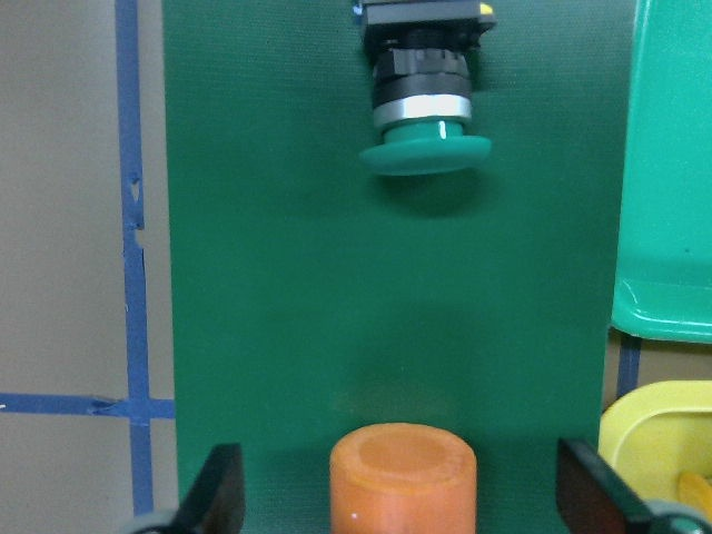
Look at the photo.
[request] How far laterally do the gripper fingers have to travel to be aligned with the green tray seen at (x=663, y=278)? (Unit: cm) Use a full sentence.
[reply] Seen from the wrist camera, the green tray seen at (x=663, y=278) is offset from the fingertips by 13.1cm right.
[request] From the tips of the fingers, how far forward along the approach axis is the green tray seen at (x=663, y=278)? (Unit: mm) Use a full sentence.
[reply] The forward offset of the green tray seen at (x=663, y=278) from the gripper's fingertips along the tool axis is 85mm.
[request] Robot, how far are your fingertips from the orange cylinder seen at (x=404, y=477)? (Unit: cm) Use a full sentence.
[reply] The gap between the jaw tips and the orange cylinder seen at (x=404, y=477) is about 1.7cm.
